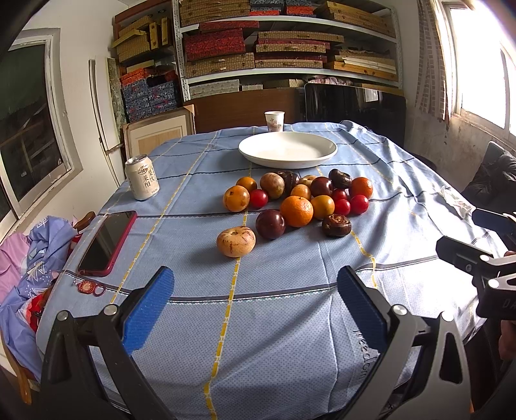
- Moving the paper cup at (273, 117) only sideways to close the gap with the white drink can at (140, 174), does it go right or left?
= left
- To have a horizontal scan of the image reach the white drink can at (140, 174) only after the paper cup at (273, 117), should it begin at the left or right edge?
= right
